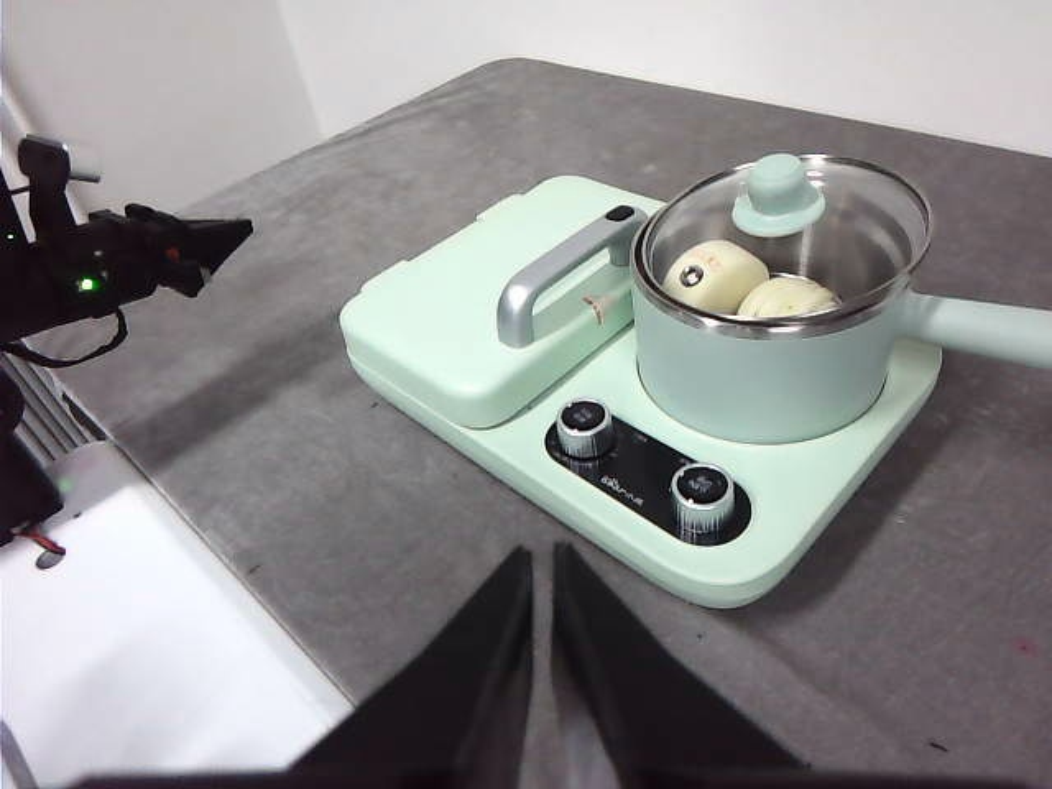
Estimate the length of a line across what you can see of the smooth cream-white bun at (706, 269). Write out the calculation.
Actual size ≈ 4.6 cm
Edge pixels: (687, 251), (740, 302)
Apparent size = √((740 - 687)² + (302 - 251)²) = 74 px
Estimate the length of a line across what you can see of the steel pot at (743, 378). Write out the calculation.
Actual size ≈ 15.0 cm
Edge pixels: (788, 156), (865, 409)
Apparent size = √((865 - 788)² + (409 - 156)²) = 264 px
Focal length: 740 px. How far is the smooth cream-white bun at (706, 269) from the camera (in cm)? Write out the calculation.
Depth = focal length · actual size / apparent size = 740 · 4.6 / 74 = 46.0 cm
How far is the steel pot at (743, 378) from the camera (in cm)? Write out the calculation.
Depth = focal length · actual size / apparent size = 740 · 15.0 / 264 = 42.0 cm
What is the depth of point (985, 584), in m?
0.406
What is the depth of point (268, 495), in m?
0.532
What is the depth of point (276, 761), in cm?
38.8
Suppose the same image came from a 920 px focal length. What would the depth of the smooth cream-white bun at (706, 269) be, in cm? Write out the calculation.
Depth = focal length · actual size / apparent size = 920 · 4.6 / 74 = 57.2 cm
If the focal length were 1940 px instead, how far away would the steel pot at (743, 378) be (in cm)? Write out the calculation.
Depth = focal length · actual size / apparent size = 1940 · 15.0 / 264 = 110.2 cm
